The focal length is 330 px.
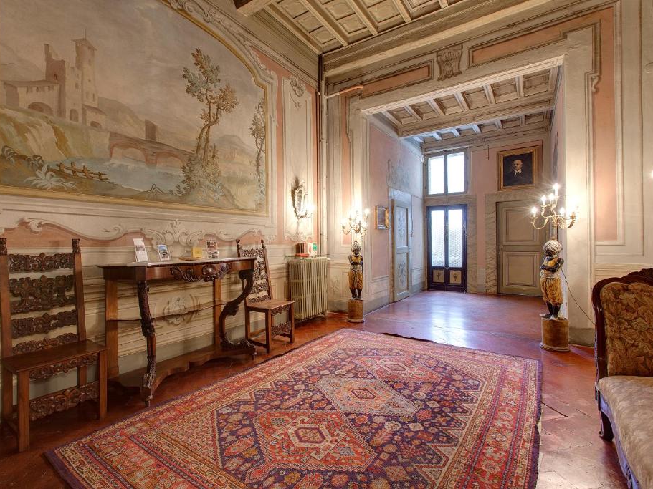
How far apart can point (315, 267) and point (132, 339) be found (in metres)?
2.57

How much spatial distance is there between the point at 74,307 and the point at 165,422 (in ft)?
3.80

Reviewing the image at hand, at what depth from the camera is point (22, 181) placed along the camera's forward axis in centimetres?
224

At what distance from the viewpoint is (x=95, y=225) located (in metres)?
2.61

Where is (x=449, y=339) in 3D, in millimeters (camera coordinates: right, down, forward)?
(1473, 1150, 3982)

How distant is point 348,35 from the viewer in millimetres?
4988

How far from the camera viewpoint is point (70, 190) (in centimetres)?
247

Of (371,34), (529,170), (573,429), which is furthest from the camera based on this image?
(529,170)

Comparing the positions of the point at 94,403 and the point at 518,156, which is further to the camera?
the point at 518,156

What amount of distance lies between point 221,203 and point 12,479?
2.66 meters

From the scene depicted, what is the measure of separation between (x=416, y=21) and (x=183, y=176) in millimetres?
3929

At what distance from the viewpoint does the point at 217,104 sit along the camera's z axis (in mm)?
3641

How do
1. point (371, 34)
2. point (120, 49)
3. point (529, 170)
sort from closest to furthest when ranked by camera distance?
point (120, 49) → point (371, 34) → point (529, 170)

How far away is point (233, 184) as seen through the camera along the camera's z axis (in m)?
3.79

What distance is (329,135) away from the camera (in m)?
5.58

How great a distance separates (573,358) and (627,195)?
1.84 metres

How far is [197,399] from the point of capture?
244 centimetres

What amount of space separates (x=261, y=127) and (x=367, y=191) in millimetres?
2154

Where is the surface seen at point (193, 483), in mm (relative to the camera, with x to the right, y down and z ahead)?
(-648, 1165, 1568)

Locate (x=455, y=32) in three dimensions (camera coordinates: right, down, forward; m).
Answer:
(1.75, -2.89, 4.49)

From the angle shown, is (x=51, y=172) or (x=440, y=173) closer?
(x=51, y=172)

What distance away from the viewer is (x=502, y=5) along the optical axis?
418cm

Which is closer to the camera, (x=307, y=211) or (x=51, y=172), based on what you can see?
(x=51, y=172)
